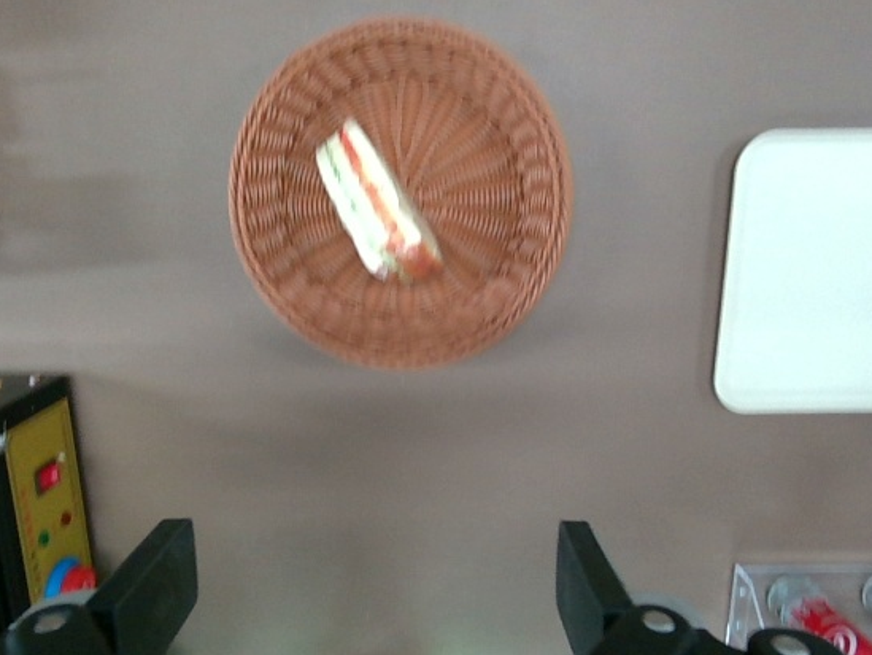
Input: The sandwich at column 374, row 199, left or right of the fingertips, and how much?
Output: 1.2 inches to the left
Input: Forward distance along the gripper's axis, fingertips to the sandwich at column 374, row 199?
Output: 14.7 inches
Input: From the gripper's perspective, how far above or below its aim is the sandwich at column 374, row 199?
Output: 4.1 inches up
